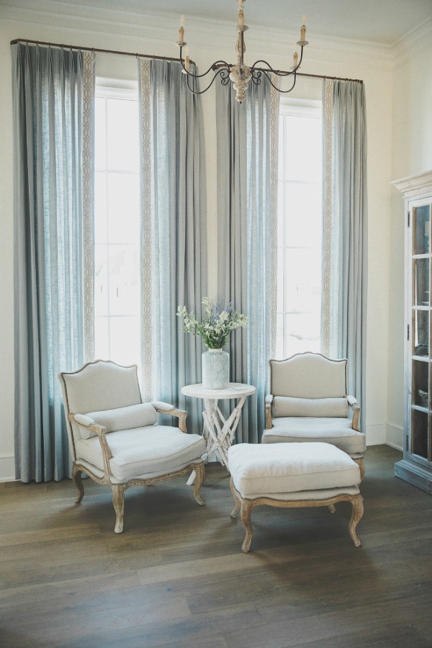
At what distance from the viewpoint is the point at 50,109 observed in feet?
13.2

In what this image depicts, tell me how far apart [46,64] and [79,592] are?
363 centimetres

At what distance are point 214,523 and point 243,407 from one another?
1.34 m

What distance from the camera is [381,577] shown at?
2.74m

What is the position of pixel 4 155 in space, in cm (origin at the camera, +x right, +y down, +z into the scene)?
(-161, -128, 404)

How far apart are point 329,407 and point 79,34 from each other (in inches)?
140

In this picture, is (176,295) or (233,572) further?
(176,295)

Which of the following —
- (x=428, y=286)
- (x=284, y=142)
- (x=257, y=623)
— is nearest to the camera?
(x=257, y=623)

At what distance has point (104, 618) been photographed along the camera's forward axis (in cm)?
243

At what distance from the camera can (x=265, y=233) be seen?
4621 millimetres

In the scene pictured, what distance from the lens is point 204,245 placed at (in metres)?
4.48

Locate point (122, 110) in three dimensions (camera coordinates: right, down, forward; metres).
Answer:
(-0.78, -1.78, 4.43)

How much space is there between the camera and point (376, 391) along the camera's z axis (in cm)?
518

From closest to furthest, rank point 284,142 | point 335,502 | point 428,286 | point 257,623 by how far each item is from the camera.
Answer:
1. point 257,623
2. point 335,502
3. point 428,286
4. point 284,142

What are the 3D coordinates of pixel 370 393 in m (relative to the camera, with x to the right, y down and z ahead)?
(1.50, 0.68, 5.17)

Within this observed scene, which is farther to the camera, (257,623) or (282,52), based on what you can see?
(282,52)

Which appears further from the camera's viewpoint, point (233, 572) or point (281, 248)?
point (281, 248)

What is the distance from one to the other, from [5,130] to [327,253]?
2.86 meters

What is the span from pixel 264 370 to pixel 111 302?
4.77ft

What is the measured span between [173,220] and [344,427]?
2.12m

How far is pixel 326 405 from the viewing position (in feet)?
14.2

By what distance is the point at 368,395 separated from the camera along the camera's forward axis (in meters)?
5.16

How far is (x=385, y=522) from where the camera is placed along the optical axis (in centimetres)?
341
